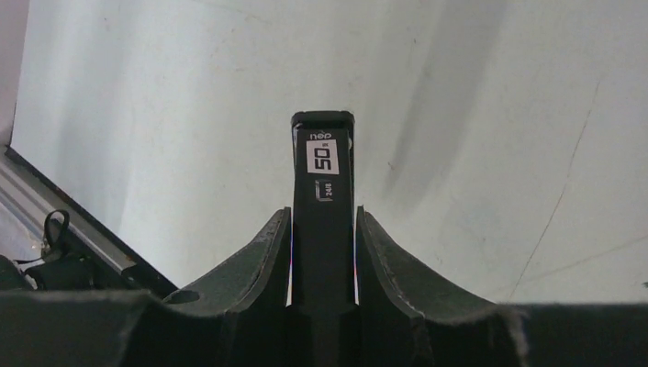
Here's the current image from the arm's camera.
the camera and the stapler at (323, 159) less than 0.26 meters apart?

yep

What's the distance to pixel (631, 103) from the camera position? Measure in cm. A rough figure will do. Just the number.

24

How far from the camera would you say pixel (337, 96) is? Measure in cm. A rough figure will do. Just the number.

33

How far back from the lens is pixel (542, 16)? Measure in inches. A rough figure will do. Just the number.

10

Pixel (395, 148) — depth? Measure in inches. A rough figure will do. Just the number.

12

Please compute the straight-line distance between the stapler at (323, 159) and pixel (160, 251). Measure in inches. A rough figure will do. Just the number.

15

